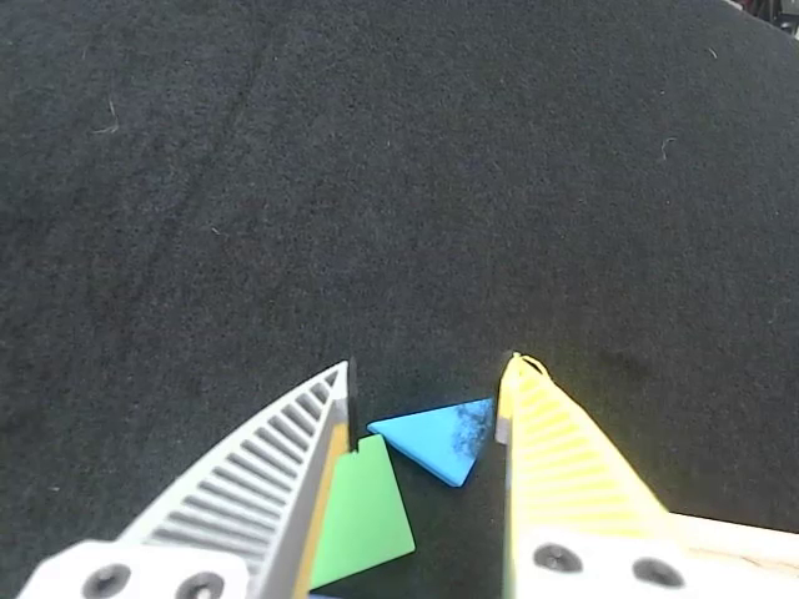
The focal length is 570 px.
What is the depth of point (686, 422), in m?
0.207
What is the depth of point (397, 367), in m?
0.192
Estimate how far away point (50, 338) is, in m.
0.172
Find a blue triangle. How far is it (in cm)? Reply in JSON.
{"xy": [437, 439], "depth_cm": 18.0}
